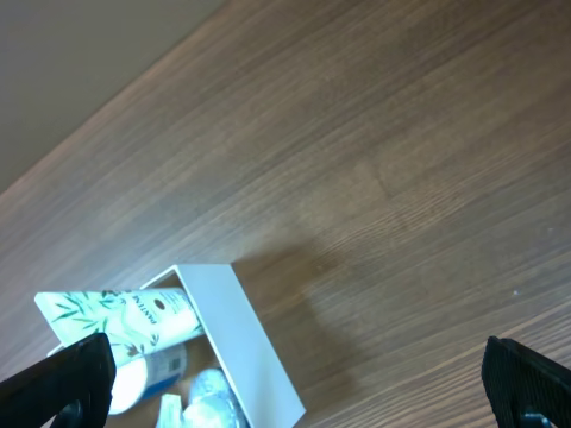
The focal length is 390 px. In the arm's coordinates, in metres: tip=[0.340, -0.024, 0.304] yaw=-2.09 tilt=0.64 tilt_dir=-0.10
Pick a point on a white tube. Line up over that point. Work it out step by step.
White tube: pixel (146, 319)
Where the gripper would land: (399, 290)
Error right in the picture ~ -0.189 m
Error up in the picture ~ -0.019 m
Picture right, in the arm's axes = (cos(yaw), sin(yaw)) = (cos(-2.09), sin(-2.09)) = (-0.496, -0.868)
Picture up, in the arm's axes = (-sin(yaw), cos(yaw)) = (0.868, -0.496)
Move = error right * picture right + error up * picture up = -0.189 * (-0.496, -0.868) + (-0.019) * (0.868, -0.496) = (0.077, 0.173) m
Goal = tip + move = (0.340, -0.024) + (0.077, 0.173) = (0.417, 0.149) m
Length of the move = sqrt(0.077**2 + 0.173**2) = 0.189 m
Lined up to begin with (within 0.02 m)? 0.189 >= 0.02, so no
